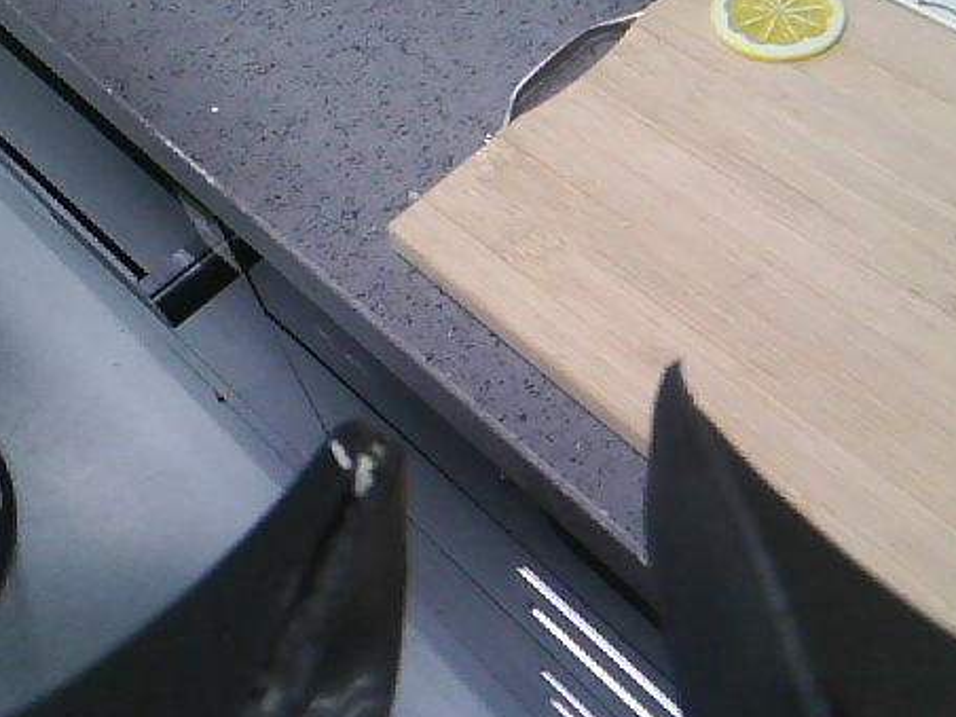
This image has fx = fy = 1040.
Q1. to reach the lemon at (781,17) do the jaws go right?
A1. Yes

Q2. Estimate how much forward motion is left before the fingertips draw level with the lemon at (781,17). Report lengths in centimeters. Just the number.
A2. 36.9

